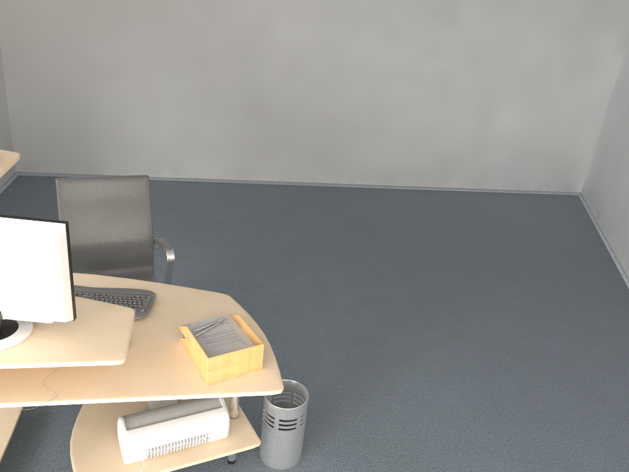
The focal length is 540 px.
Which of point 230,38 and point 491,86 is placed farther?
point 491,86

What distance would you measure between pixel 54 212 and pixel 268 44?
2.77 meters

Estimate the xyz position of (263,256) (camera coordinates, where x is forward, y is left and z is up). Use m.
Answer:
(4.67, 0.44, -0.18)

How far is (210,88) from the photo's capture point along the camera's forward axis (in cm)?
592

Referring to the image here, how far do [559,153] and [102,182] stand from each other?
601cm

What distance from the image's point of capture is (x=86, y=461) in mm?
2181

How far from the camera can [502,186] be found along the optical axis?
7106 millimetres

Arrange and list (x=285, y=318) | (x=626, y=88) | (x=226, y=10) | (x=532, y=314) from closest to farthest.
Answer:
(x=285, y=318), (x=532, y=314), (x=226, y=10), (x=626, y=88)

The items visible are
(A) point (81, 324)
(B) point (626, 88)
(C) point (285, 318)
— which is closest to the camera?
(A) point (81, 324)

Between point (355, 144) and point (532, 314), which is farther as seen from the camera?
point (355, 144)

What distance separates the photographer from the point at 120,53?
18.4 ft

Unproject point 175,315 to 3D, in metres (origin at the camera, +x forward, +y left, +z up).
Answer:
(2.39, 0.61, -0.35)

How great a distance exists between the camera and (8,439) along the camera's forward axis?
2427 mm

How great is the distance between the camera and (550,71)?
6577mm

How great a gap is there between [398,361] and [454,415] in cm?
52

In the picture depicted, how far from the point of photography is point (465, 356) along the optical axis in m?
3.61

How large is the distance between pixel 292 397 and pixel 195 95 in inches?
164

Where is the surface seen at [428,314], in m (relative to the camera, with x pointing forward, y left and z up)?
(4.06, -0.85, -0.58)

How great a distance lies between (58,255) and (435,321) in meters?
2.85

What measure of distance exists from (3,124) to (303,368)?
4.24 meters

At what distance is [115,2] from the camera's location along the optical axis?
5.42 m

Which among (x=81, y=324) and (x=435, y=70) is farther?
(x=435, y=70)

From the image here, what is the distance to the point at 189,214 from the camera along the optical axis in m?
5.37
